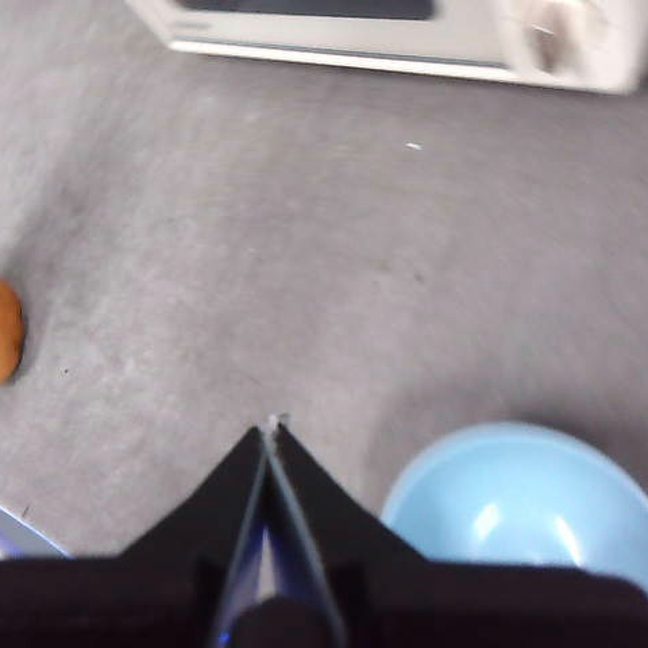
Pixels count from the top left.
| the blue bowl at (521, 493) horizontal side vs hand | Right. |
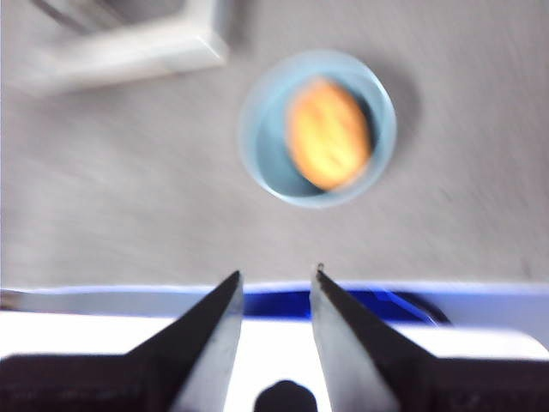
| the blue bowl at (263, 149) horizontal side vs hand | Left. |
